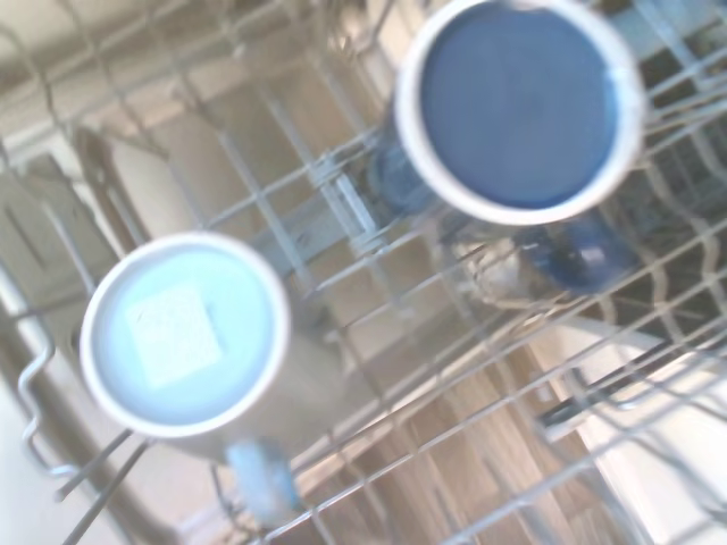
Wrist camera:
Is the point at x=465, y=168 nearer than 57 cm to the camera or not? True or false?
True.
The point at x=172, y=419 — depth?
The camera is 23.3 cm from the point at x=172, y=419.
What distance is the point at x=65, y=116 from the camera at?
56.7 cm from the camera.
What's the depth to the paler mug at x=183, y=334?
I'd estimate 24.4 cm.
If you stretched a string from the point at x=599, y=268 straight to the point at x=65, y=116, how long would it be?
Somewhere around 47.3 cm.
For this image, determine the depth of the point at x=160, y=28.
The point at x=160, y=28 sits about 59.5 cm away.
